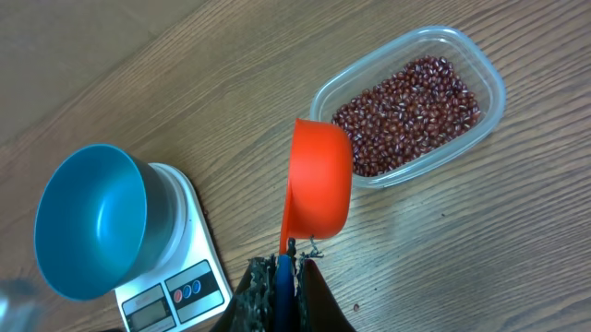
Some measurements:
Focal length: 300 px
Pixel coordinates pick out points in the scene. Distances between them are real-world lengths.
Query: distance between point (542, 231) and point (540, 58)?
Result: 17.4 cm
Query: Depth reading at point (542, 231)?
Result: 27.3 cm
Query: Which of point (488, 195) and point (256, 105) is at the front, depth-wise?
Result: Point (488, 195)
